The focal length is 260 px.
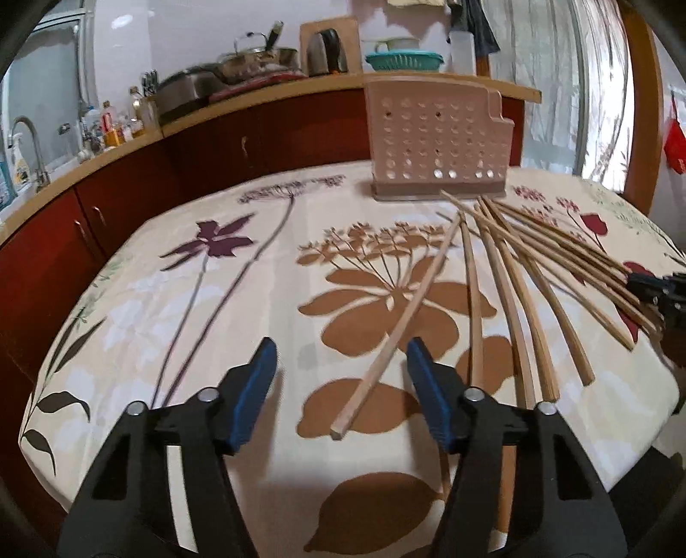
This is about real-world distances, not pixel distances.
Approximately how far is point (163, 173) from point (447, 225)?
87.6cm

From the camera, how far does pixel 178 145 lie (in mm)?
666

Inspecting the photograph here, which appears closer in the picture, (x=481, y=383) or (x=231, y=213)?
(x=481, y=383)

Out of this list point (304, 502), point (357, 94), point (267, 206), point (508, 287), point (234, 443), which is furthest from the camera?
point (357, 94)

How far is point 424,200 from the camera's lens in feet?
0.971

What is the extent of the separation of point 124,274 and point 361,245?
296mm

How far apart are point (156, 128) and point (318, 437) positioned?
3.824 ft

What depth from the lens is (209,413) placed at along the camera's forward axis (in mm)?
67

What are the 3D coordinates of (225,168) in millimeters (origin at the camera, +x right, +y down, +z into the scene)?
(-359, -333, 707)

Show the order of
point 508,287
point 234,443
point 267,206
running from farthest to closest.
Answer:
1. point 267,206
2. point 508,287
3. point 234,443

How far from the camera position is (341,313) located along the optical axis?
16.9cm

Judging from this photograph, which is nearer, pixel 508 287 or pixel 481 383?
pixel 481 383

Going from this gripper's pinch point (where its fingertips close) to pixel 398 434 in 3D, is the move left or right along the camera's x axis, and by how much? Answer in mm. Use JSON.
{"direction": "right", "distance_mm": 26}

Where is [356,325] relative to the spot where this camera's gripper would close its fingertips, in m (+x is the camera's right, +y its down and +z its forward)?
(0.009, -0.005, 0.029)

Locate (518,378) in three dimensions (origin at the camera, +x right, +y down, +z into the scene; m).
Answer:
(0.096, 0.055, 0.113)

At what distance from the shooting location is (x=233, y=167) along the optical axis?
0.702 meters

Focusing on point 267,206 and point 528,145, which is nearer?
point 267,206

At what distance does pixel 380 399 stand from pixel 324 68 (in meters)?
0.971

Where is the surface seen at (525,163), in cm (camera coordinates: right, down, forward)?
(103.8, -64.3, 113.5)

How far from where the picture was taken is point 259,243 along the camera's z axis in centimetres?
25.4

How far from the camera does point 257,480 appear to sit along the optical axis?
0.090 meters

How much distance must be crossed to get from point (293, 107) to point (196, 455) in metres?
0.716

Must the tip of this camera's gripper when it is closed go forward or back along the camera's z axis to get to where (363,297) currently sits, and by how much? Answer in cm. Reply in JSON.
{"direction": "forward", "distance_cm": 4.8}

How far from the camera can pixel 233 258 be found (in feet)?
0.784

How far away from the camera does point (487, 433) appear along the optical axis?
0.057m

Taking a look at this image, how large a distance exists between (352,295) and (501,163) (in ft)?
0.864

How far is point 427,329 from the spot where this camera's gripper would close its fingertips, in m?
0.055
